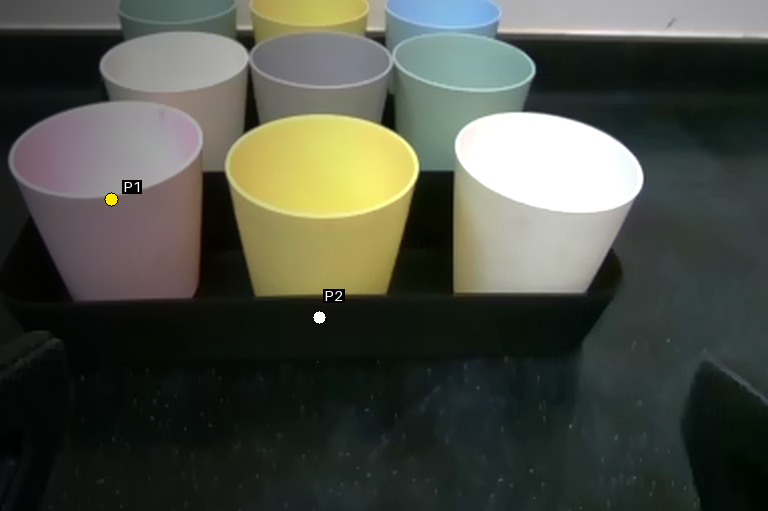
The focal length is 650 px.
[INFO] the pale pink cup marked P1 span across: 6.7 cm
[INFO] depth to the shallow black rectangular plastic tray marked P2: 26.8 cm
